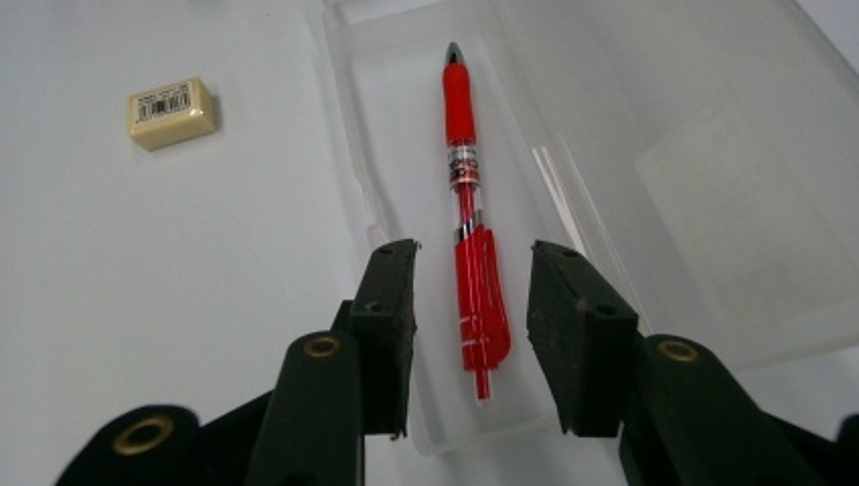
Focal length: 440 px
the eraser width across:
2.4cm
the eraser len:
3.5cm
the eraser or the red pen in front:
The red pen
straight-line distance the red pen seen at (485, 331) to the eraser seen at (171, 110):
16.0cm
